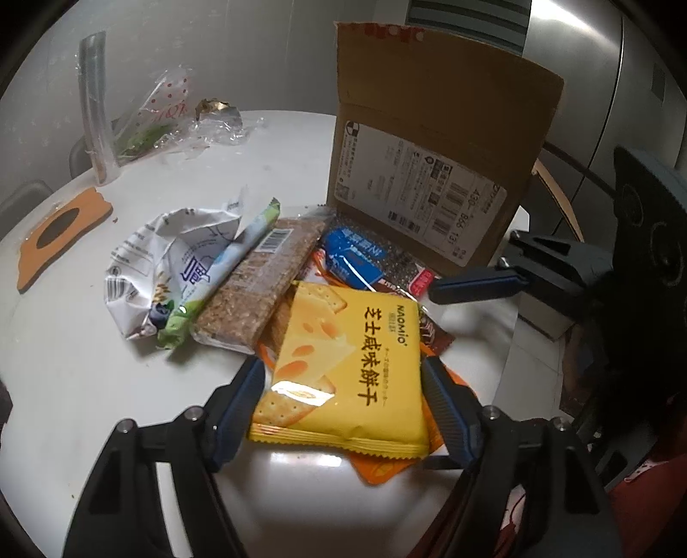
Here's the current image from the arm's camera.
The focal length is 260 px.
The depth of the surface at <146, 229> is 0.128m.
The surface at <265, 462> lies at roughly 0.110m from the camera.
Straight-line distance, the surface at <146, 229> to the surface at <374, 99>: 0.175m.
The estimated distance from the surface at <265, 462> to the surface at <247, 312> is 0.083m.
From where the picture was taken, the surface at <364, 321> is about 0.132m away.
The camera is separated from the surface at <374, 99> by 0.147m.
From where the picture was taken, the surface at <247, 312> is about 0.138m away.
